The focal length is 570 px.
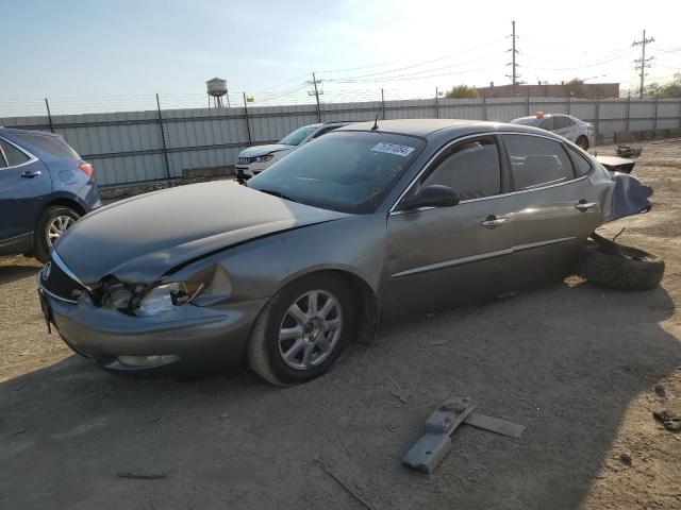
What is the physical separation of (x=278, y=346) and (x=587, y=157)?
11.5ft

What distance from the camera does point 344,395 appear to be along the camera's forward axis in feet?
10.6

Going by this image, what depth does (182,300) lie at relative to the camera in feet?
9.62

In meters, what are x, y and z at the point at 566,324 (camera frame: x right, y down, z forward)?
(1.71, 0.53, 4.29)

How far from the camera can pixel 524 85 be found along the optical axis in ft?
208

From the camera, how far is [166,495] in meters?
2.39

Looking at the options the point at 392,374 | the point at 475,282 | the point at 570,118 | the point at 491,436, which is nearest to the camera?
the point at 491,436

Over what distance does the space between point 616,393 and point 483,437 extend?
38.8 inches

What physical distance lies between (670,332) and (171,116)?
58.1 ft

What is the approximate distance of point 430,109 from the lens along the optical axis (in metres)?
24.9

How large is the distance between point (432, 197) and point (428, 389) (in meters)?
1.21

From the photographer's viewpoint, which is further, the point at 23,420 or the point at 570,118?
the point at 570,118

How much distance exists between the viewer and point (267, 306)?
3115 millimetres

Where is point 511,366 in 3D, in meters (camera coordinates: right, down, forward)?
(1.08, 0.70, 3.61)

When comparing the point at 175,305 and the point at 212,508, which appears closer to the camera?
the point at 212,508

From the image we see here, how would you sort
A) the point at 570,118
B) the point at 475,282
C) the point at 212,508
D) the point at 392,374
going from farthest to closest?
the point at 570,118, the point at 475,282, the point at 392,374, the point at 212,508

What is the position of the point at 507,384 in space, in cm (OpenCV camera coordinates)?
(98, 76, 337)

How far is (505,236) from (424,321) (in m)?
0.89

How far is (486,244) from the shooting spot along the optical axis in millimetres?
4188

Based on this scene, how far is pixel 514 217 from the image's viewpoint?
433 centimetres

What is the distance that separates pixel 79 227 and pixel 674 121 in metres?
40.6

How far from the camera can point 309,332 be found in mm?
3348

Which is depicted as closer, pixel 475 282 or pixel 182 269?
pixel 182 269
